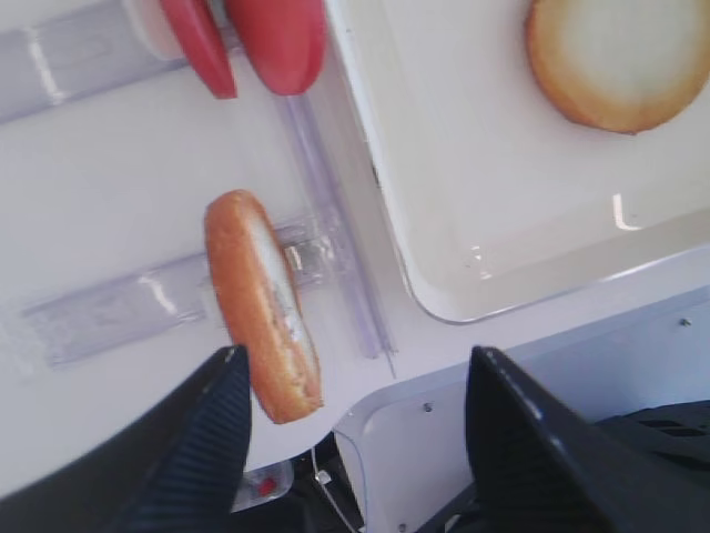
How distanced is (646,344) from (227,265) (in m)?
0.508

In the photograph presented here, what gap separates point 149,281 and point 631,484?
0.242m

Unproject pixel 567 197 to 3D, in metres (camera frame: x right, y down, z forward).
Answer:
(0.110, -0.023, 0.284)

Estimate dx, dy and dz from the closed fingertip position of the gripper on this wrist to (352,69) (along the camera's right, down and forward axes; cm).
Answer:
(-0.3, -10.4, 11.9)

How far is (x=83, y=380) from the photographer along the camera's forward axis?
0.278 m

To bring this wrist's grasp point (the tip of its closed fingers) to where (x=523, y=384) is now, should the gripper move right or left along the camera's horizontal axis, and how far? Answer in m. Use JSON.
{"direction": "right", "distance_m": 0.029}

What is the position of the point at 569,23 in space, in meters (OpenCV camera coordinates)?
(0.101, -0.103, 0.259)

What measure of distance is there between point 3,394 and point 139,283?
9.1cm

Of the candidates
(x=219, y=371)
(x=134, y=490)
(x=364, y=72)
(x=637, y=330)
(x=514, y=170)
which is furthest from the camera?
(x=637, y=330)

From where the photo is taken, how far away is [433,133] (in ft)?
0.874

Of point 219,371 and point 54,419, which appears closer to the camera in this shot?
point 219,371

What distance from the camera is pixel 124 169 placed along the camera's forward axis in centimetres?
25.2

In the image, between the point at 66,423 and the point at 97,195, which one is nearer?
the point at 97,195

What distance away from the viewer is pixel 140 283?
26.7 cm

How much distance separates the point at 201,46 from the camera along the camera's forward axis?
0.560 ft

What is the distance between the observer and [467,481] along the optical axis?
1.900 feet

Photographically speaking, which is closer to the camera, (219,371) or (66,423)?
(219,371)

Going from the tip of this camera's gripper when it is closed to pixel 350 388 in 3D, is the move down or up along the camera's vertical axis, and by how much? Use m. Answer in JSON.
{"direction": "down", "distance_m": 0.052}

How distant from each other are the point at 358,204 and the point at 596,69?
0.430ft

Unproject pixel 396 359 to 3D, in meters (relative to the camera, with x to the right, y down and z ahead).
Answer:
(0.022, 0.064, 0.298)

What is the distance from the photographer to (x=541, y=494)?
0.079 m

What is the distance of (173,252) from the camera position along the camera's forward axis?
0.265 meters

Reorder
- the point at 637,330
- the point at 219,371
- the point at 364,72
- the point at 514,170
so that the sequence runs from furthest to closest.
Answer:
the point at 637,330
the point at 514,170
the point at 364,72
the point at 219,371

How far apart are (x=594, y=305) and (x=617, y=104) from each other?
11.0 centimetres

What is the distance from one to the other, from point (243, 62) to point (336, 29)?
0.148 ft

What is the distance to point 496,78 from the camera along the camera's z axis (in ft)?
0.861

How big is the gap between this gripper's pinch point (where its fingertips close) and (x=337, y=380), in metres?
0.183
